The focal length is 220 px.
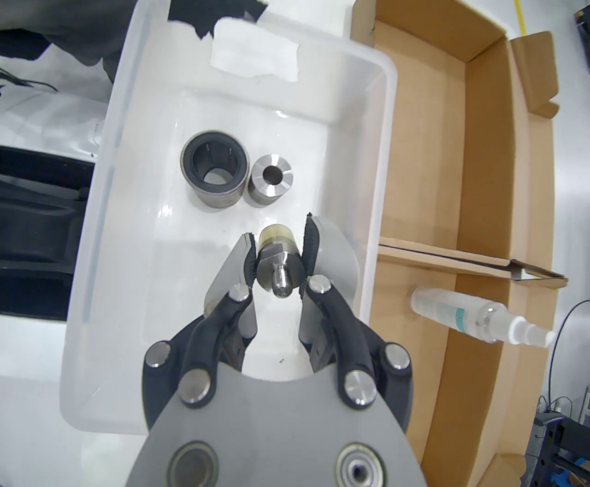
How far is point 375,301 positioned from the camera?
277 millimetres

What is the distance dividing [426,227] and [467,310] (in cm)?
12.1

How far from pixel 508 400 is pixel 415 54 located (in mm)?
489

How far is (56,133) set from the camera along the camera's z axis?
38.3 centimetres

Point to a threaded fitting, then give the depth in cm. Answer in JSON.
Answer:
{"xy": [273, 263], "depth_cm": 10.9}

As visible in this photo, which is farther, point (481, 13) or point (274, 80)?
point (481, 13)

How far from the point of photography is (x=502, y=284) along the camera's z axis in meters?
0.254

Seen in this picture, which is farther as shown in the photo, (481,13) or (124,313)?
(481,13)

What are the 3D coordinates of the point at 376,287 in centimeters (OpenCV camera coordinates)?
(11.1, 6.7, 27.8)

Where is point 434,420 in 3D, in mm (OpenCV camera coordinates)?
(213, 271, 297)

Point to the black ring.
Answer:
[213, 167]

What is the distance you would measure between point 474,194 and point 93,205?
415mm

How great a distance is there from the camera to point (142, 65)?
0.145 meters

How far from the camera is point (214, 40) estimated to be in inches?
6.76

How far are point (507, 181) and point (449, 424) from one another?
335mm

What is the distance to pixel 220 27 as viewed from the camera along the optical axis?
16.0 cm

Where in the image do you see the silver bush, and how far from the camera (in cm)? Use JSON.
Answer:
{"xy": [269, 181], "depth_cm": 21.3}

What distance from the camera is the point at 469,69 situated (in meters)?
0.315

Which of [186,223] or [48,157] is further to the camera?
[48,157]

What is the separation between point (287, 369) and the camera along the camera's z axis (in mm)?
253
